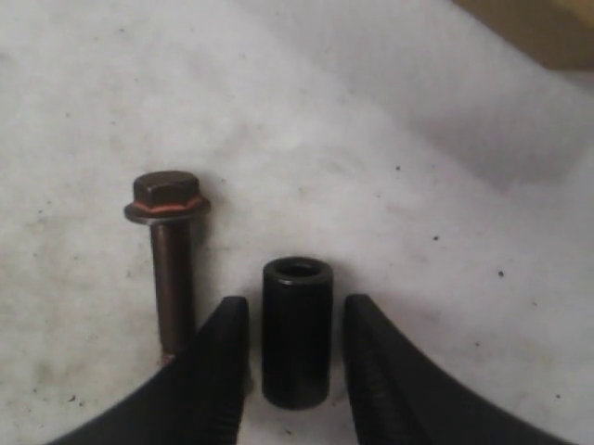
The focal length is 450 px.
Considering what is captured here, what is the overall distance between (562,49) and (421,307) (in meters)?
0.07

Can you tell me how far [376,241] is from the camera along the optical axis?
120 millimetres

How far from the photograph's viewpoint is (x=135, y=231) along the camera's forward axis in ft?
0.41

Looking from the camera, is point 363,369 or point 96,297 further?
point 96,297

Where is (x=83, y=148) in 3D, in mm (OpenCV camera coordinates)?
(-57, -14, 122)

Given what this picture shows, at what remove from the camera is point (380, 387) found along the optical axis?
0.08m

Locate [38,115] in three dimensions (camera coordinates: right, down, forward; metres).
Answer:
(-0.069, -0.023, 0.121)

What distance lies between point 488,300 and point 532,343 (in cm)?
1.7

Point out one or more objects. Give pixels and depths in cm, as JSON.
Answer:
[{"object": "black sleeve", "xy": [297, 335], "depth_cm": 11.1}]

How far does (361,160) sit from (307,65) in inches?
1.08

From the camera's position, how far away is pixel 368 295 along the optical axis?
123 millimetres

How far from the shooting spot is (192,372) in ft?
0.26

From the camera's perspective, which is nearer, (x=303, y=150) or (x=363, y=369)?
(x=363, y=369)

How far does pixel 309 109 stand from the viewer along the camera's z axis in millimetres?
115

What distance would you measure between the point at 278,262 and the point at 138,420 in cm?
5.8

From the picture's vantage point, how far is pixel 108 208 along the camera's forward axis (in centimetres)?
12.5

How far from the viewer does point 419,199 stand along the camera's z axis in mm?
117
